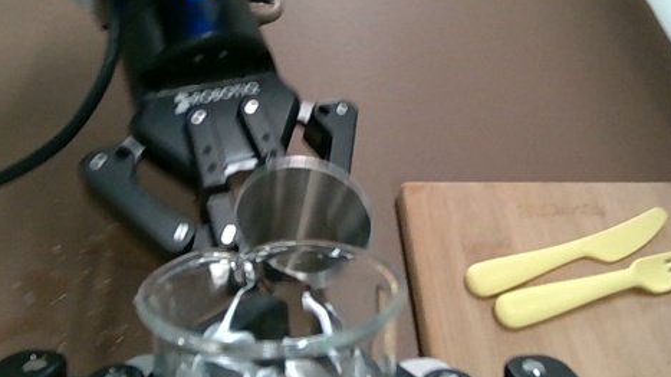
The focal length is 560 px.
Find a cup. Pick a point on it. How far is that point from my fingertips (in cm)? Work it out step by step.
Where the fingertips would meet: pixel (298, 330), depth ≈ 16.4 cm
Cup: pixel (272, 369), depth ≈ 11.0 cm
Ahead = object depth − fingertip depth = 11.0 − 16.4 = -5.4 cm
Right of the fingertips ≈ -0.2 cm
Down from the fingertips ≈ -1.2 cm
Total distance = √(ahead² + right² + down²) = √((-5.4)² + (-0.2)² + (-1.2)²) = 5.5 cm
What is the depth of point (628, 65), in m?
0.557
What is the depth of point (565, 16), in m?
0.600
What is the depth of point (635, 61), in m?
0.562
